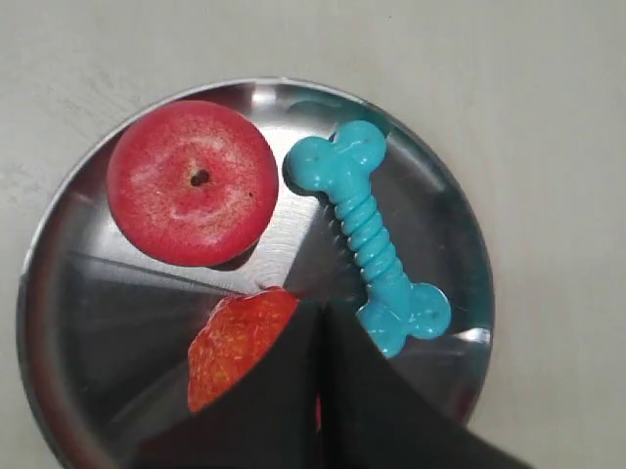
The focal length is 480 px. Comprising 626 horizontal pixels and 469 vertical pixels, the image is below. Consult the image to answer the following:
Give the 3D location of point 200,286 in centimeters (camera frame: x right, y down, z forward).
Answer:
(-6.3, 4.0, 26.9)

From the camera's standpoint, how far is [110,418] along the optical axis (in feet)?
0.826

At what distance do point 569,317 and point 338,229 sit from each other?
16.3 centimetres

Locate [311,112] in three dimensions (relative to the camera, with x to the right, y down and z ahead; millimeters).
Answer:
(0, -60, 284)

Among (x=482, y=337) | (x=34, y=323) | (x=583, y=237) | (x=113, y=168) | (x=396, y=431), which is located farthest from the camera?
(x=583, y=237)

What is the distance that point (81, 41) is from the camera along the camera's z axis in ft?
0.888

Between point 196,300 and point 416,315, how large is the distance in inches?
4.82

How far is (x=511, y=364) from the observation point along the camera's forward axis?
30.4 centimetres

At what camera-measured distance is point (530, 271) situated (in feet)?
1.019

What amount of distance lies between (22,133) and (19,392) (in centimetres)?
13.6

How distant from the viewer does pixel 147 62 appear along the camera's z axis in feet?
0.906

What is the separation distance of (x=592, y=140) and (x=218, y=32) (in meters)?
0.253

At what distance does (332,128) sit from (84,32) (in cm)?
14.8

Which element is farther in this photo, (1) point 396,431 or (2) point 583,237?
(2) point 583,237

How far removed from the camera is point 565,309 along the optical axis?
314 mm

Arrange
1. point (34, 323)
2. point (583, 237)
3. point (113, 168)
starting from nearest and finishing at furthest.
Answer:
point (113, 168) → point (34, 323) → point (583, 237)

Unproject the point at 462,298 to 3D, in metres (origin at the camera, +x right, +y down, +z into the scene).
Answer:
(0.089, 0.050, 0.288)

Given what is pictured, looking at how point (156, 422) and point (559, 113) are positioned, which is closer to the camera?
point (156, 422)

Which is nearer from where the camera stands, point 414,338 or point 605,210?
point 414,338

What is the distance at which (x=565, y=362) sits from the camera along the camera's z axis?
12.24 inches

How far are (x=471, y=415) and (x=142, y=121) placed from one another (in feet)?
0.823

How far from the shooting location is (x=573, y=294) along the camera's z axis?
315mm

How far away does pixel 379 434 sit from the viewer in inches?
2.47
